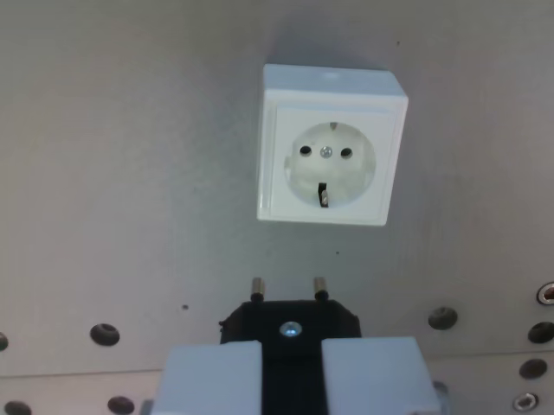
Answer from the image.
The spot at pixel x=88, y=22 lies at roughly 25 cm from the camera.
The scene depth at the spot at pixel x=524, y=136 is 27 cm.
The spot at pixel x=240, y=224 has a depth from the camera of 30 cm.
